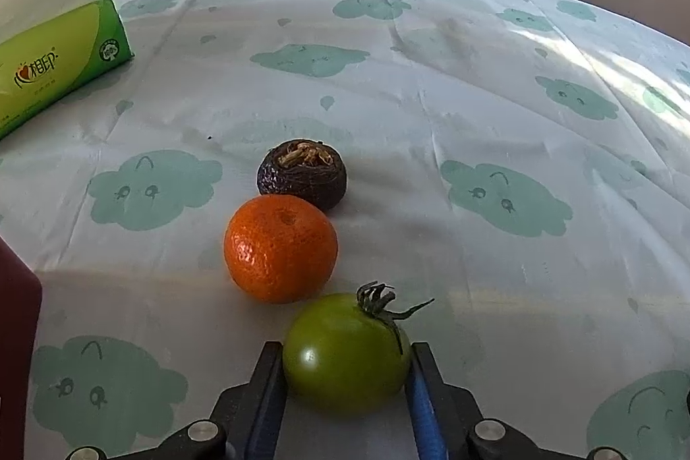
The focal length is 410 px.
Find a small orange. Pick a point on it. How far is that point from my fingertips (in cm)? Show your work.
Where the fingertips would meet: at (346, 356), depth ≈ 13.1 cm
Small orange: at (282, 246), depth ≈ 12.3 cm
Forward = object depth − fingertip depth = 12.3 − 13.1 = -0.8 cm
Right of the fingertips ≈ -2.0 cm
Down from the fingertips ≈ -3.6 cm
Straight-line distance = √(forward² + right² + down²) = √((-0.8)² + (-2.0)² + (-3.6)²) = 4.2 cm
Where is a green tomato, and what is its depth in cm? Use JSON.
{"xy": [344, 360], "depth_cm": 9.8}
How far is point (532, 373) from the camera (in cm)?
13.2
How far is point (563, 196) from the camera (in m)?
0.181
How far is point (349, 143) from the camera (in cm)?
18.8
